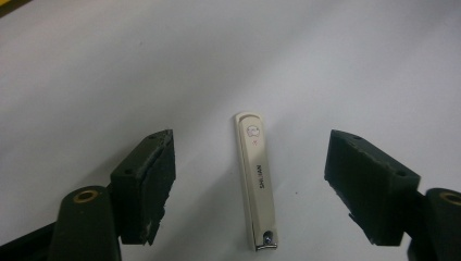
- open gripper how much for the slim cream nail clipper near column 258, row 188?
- about 16 millimeters
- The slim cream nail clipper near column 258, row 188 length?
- about 71 millimeters
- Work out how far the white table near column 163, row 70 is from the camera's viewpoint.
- about 142 millimeters
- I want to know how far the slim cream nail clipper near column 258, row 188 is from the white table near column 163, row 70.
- about 88 millimeters
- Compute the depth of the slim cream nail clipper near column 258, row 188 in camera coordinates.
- about 118 millimeters
